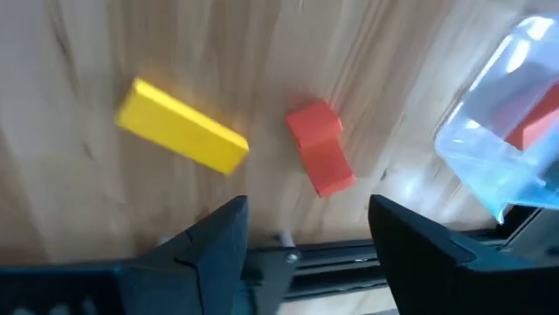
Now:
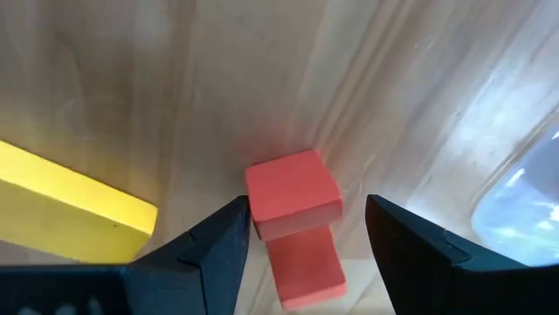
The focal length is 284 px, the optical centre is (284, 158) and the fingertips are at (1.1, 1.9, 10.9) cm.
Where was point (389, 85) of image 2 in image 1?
[372, 60]
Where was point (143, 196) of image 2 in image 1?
[240, 132]
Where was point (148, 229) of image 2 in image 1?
[247, 148]
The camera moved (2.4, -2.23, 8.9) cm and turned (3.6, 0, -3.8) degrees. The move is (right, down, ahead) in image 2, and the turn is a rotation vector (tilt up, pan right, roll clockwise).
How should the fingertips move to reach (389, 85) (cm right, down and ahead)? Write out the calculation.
Match in image 1: (372, 60)
Lens distortion: small
Corrected for the turn = (372, 60) rotated by (-3.6, 0, 3.8) degrees = (376, 85)
Shift in x = 376 - 389 = -13 px
Pixels from centre = 376 - 284 = 92 px
Depth = (focal length * move right - pixels from centre * move ahead) / shift = (284 * 2.4 - 92 * 8.9) / (-13) = (681.6 - 818.8) / (-13) = -137.2 / (-13) = 10.6 cm
Right of the camera = (x - centre x) * depth / focal length = (389 - 284) * 10.6 / 284 = 3.9 cm
Down from the camera = (y - centre y) * depth / focal length = (85 - 158) * 10.6 / 284 = -2.7 cm
From the fingertips = (right, down, depth) - fingertips = (3.9, -2.7, 10.6) - (1.1, 1.9, 10.9) = (2.8, -4.6, -0.3) cm
If I closed now, would that point be between the fingertips? no
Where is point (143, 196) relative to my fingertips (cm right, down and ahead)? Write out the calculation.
Match in image 1: (240, 132)
Lens distortion: small
Corrected for the turn = (240, 132) rotated by (-3.6, 0, 3.8) degrees = (241, 147)
Shift in x = 241 - 143 = 98 px
Pixels from centre = 241 - 284 = -43 px
Depth = (focal length * move right - pixels from centre * move ahead) / shift = (284 * 2.4 - (-43) * 8.9) / 98 = (681.6 - (-382.7)) / 98 = 1064.3 / 98 = 10.9 cm
Right of the camera = (x - centre x) * depth / focal length = (143 - 284) * 10.9 / 284 = -5.4 cm
Down from the camera = (y - centre y) * depth / focal length = (196 - 158) * 10.9 / 284 = 1.5 cm
From the fingertips = (right, down, depth) - fingertips = (-5.4, 1.5, 10.9) - (1.1, 1.9, 10.9) = (-6.5, -0.4, 0.0) cm
If I closed now, would that point be between the fingertips? no
